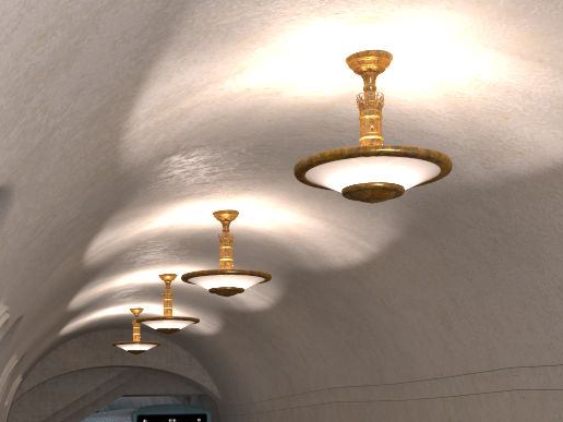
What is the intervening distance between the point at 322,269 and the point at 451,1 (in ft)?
23.8

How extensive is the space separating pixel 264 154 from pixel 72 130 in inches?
144

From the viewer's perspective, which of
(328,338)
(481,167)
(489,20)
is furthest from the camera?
(328,338)

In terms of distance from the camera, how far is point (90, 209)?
7.94 meters

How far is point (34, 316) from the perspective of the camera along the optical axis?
1202 centimetres

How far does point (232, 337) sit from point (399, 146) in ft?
47.0

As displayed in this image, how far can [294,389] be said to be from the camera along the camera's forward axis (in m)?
17.9

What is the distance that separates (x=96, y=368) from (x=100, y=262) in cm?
1354

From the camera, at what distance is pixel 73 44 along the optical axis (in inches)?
148

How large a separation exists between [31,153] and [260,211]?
6305 mm

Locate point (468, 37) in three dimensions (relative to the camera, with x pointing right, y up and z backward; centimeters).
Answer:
(114, 105, -599)

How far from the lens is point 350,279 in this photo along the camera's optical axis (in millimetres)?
12196

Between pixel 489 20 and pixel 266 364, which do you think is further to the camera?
pixel 266 364

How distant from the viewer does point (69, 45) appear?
3.73m

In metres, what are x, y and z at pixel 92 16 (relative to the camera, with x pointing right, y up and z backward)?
(-0.71, 0.72, -3.69)

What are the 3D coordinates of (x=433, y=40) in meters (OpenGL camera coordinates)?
(0.94, 1.05, -6.08)

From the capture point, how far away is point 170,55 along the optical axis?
201 inches

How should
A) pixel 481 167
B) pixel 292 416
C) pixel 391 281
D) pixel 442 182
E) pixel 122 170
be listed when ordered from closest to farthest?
pixel 122 170, pixel 481 167, pixel 442 182, pixel 391 281, pixel 292 416

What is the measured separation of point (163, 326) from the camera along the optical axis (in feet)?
49.6

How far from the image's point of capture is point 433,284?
34.3 feet

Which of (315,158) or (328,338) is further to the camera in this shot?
(328,338)

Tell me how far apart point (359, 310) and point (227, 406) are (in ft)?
38.9

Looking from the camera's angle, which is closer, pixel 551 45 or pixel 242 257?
pixel 551 45
